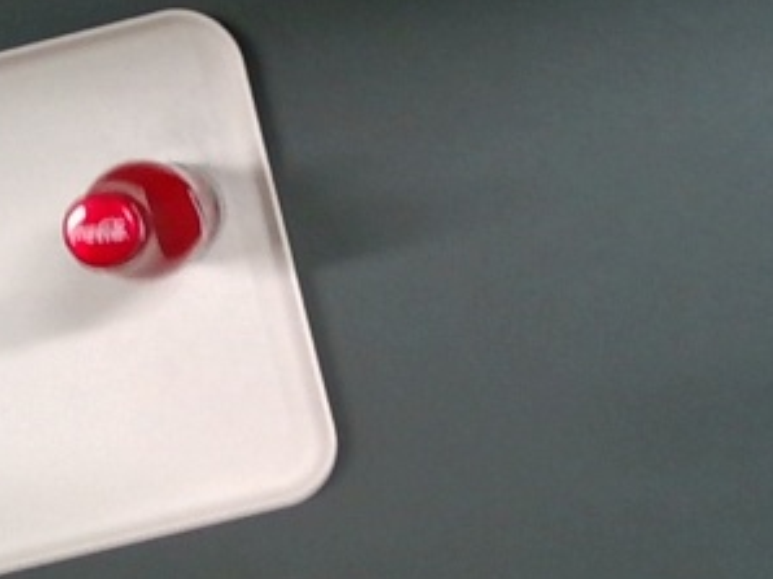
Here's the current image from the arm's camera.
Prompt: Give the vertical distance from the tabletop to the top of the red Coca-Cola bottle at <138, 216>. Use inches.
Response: It reaches 7.3 inches.

